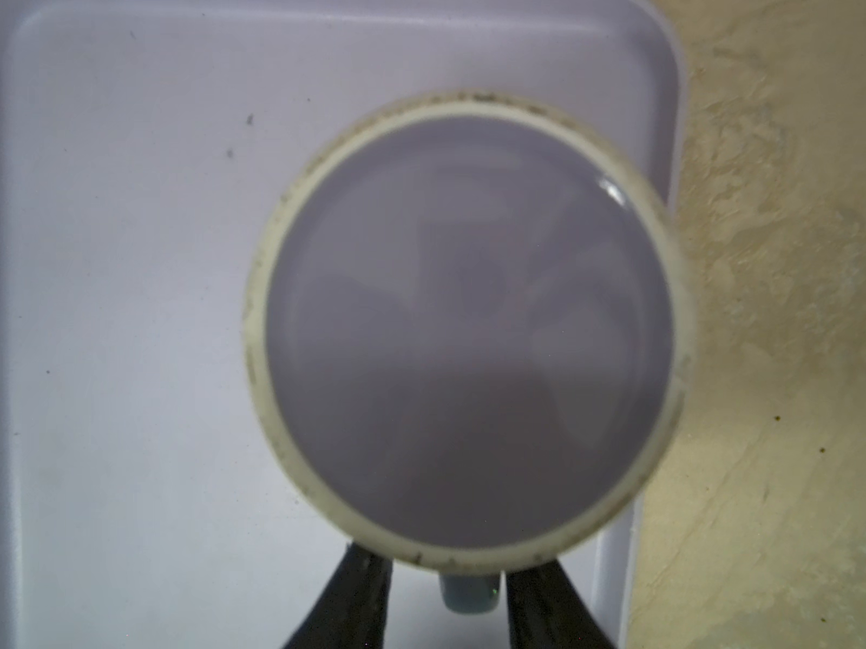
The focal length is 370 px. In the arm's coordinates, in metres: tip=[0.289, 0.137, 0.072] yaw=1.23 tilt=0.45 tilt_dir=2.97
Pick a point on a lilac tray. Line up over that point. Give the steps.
Lilac tray: at (149, 116)
Going straight down, the gripper lands at: (455, 446)
Error right in the image ≈ -0.123 m
Error up in the image ≈ 0.127 m
Image right, in the arm's axes = (cos(yaw), sin(yaw)) = (cos(1.23), sin(1.23)) = (0.334, 0.942)
Image up, in the arm's axes = (-sin(yaw), cos(yaw)) = (-0.942, 0.334)
Move = error right × image right + error up × image up = -0.123 × (0.334, 0.942) + 0.127 × (-0.942, 0.334) = (-0.161, -0.073) m
Goal = tip + move = (0.289, 0.137) + (-0.161, -0.073) = (0.128, 0.064) m
Distance to move = √((-0.161)² + (-0.073)²) = 0.177 m
Lined up to begin with (within 0.02 m)? 0.177 ≥ 0.02, so no
